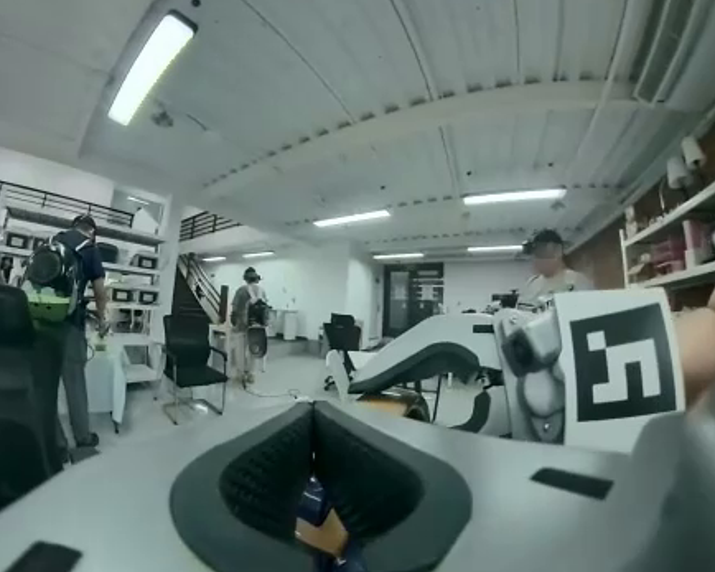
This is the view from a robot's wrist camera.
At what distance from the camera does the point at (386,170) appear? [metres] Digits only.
2.91
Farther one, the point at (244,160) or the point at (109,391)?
point at (244,160)
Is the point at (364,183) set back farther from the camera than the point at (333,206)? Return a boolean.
False
